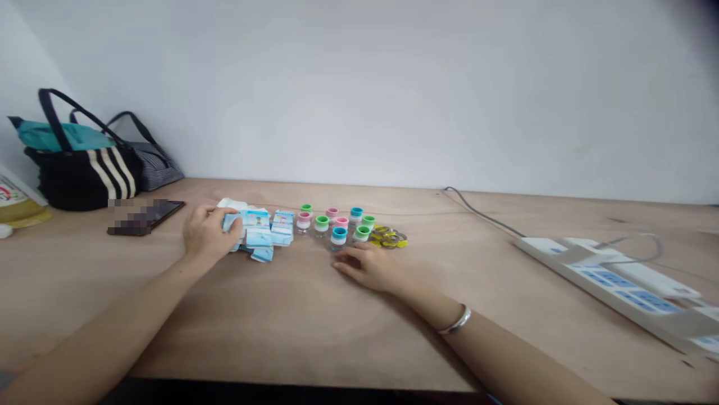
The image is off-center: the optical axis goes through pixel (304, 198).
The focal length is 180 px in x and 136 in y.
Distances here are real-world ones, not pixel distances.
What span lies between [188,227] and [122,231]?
0.26m

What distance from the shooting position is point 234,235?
29.2 centimetres

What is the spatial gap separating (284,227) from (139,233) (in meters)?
0.32

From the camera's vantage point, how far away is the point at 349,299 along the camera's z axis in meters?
0.27

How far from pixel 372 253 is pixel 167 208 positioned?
0.52 metres

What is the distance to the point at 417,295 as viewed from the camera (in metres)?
0.24

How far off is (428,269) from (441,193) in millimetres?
461

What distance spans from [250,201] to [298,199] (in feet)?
0.48

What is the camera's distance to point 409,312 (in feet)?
0.85

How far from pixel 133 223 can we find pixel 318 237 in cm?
41.0

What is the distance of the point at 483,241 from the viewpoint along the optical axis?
0.42m

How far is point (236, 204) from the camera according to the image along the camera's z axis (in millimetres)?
417

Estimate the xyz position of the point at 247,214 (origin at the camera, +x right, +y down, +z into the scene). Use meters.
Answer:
(-0.119, 0.044, 0.375)

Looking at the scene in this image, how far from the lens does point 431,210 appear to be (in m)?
0.56

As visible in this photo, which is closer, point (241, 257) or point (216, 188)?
point (241, 257)

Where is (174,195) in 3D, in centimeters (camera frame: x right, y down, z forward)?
(-39.0, -1.3, 53.9)

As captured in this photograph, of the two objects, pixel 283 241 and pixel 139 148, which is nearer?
pixel 283 241

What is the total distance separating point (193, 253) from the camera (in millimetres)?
256

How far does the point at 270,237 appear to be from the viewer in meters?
0.34

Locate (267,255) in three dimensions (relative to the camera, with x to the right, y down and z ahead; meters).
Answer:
(-0.070, 0.139, 0.333)
